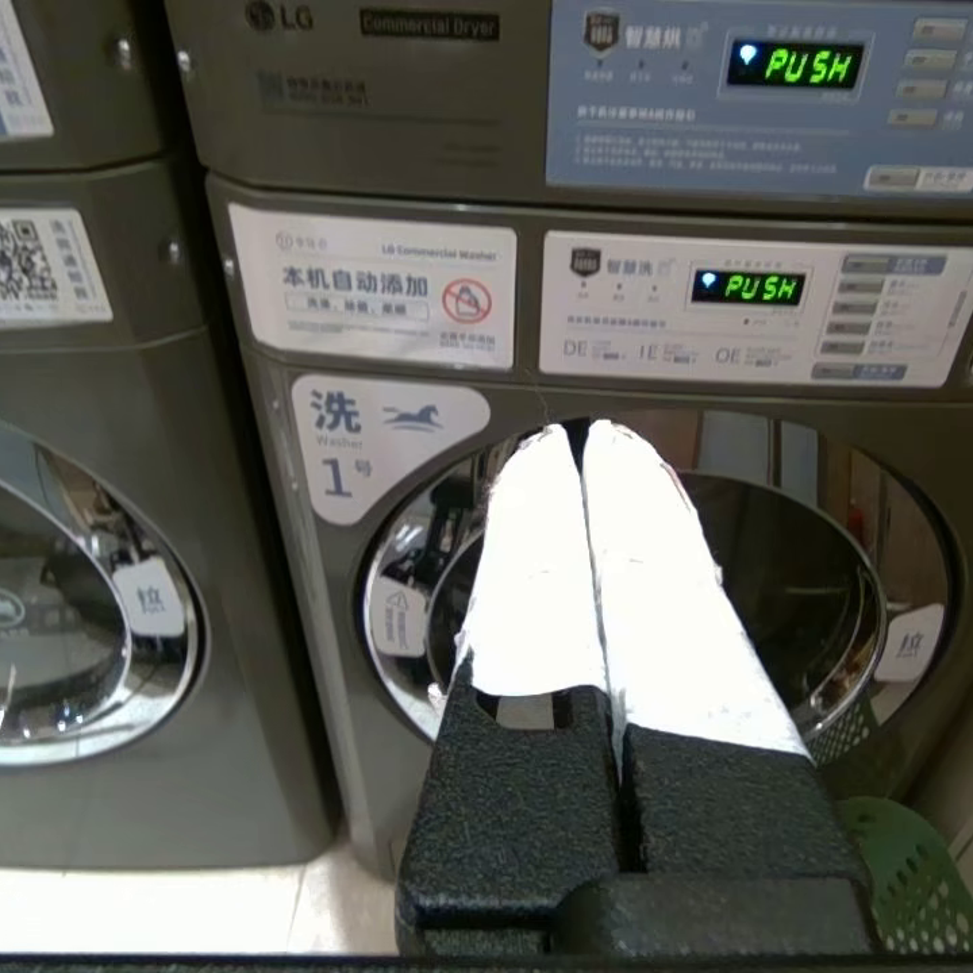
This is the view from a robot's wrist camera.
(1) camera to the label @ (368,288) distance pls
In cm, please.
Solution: 59 centimetres
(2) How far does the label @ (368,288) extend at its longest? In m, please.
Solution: 0.19 metres
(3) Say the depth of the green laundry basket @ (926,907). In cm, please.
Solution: 94 centimetres
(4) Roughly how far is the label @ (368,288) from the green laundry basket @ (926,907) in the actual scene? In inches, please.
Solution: 35 inches
